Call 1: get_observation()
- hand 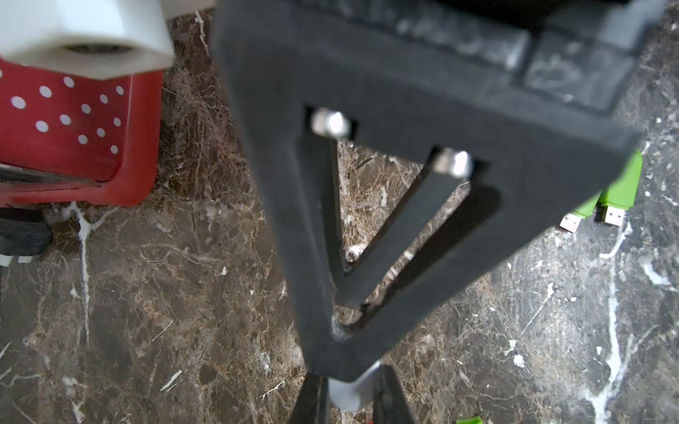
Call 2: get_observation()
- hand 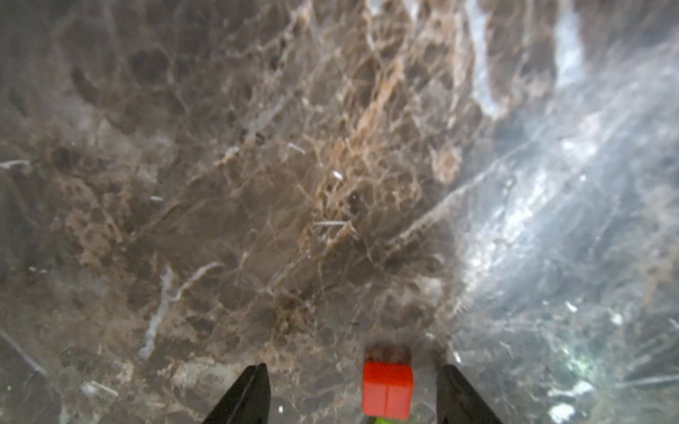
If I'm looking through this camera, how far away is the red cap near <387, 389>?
93 mm

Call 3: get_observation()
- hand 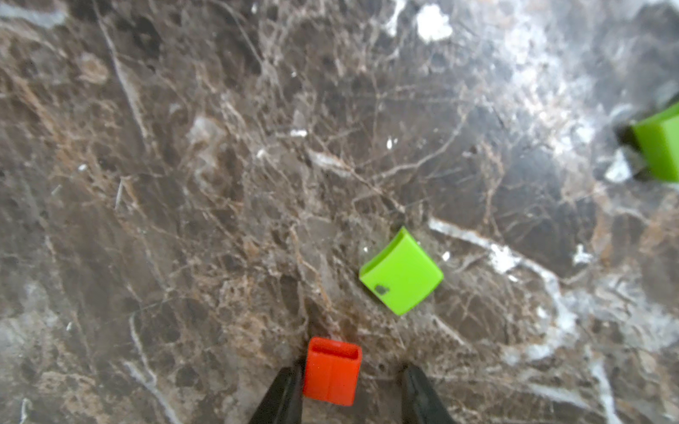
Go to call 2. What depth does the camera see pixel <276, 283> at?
94 mm

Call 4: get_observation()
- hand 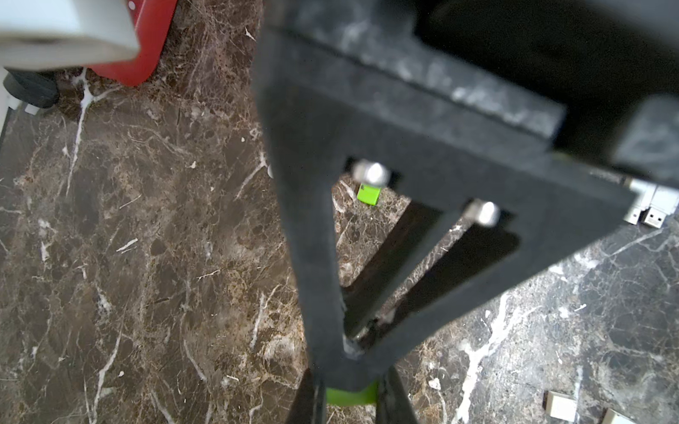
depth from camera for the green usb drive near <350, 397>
90 mm

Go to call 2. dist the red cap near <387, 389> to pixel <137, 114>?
106 mm

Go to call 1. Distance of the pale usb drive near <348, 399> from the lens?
91 mm

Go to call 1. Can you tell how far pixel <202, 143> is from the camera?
274 mm

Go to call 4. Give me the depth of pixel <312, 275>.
62 mm

